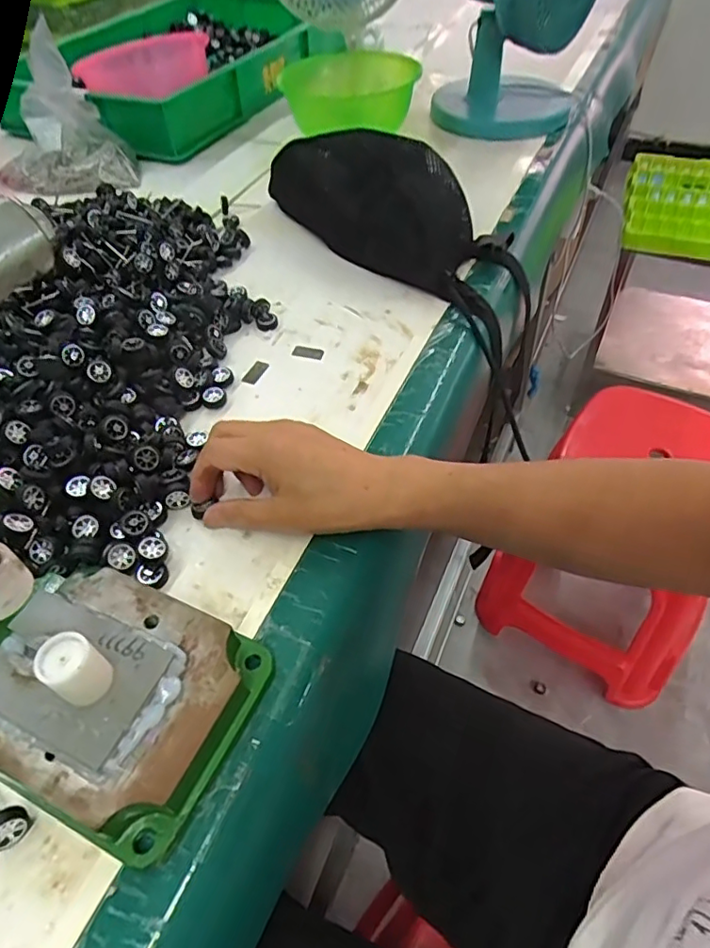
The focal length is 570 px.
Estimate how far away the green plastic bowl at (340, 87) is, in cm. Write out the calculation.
Opposite edges: (277, 83), (420, 77)
Physical size ≈ 20.8 cm
Size in the image = √((420 - 277)² + (83 - 77)²) = 143 px
Distance from the camera = focal length · physical size / size in the image = 570 · 20.8 / 143 = 82.9 cm
